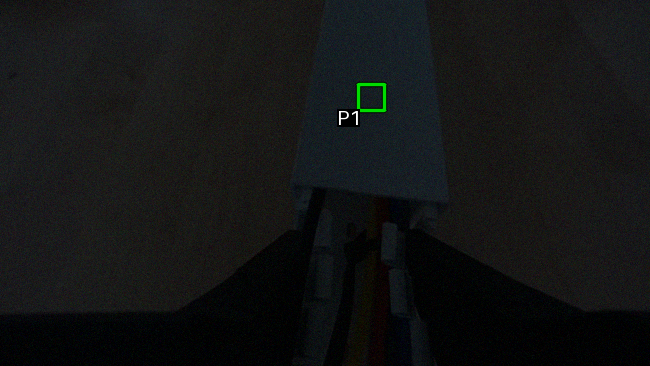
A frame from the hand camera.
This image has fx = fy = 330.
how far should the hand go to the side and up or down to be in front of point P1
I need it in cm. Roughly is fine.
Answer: Move the gripper 1 cm right and 5 cm up.
